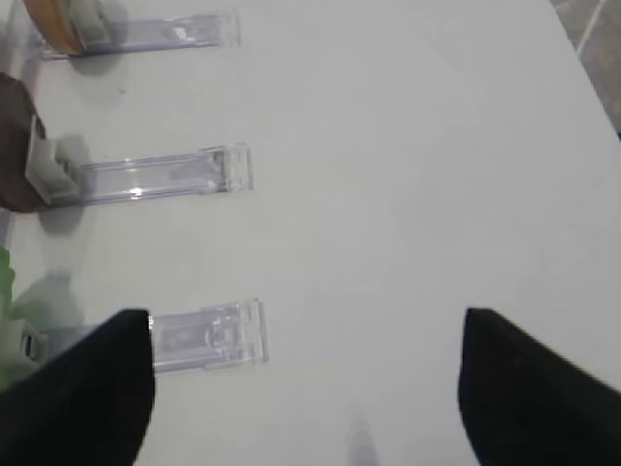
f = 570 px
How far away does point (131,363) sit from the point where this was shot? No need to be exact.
Around 107 mm
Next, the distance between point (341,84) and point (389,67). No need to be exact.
Around 44 mm
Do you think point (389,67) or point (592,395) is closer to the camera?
Point (592,395)
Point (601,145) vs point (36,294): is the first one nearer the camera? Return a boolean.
False
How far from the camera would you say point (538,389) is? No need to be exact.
Around 87 mm
